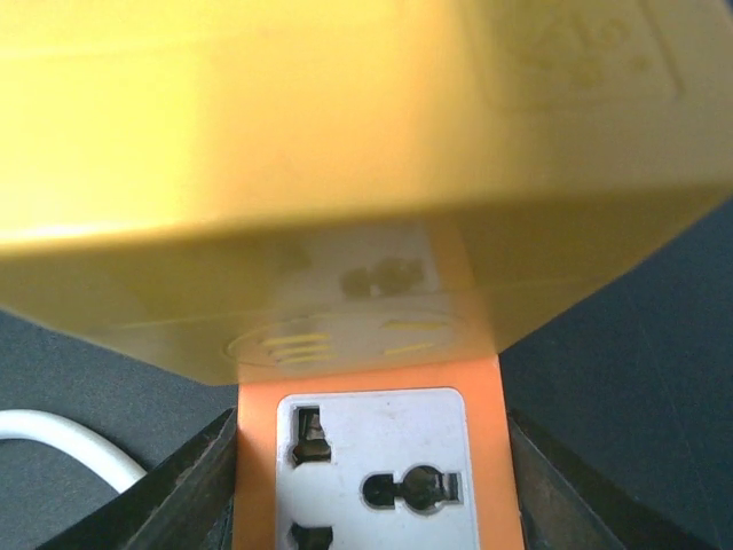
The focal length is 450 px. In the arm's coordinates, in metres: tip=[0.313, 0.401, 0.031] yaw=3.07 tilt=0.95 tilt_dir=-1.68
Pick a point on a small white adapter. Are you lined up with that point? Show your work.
Small white adapter: pixel (375, 463)
Spot straight below the gripper: (374, 432)
Offset right in the image ≈ 0.000 m
Offset up in the image ≈ -0.007 m
Image right, in the arm's axes = (cos(yaw), sin(yaw)) = (cos(3.07), sin(3.07)) = (-0.997, 0.072)
Image up, in the arm's axes = (-sin(yaw), cos(yaw)) = (-0.072, -0.997)
Move = offset right × image right + offset up × image up = 0.000 × (-0.997, 0.072) + (-0.007) × (-0.072, -0.997) = (0.001, 0.007) m
New position = tip + move = (0.313, 0.401) + (0.001, 0.007) = (0.314, 0.408) m
Distance to move = √(0.001² + 0.007²) = 0.007 m
Lined up (within 0.02 m)? 0.007 < 0.02, so yes
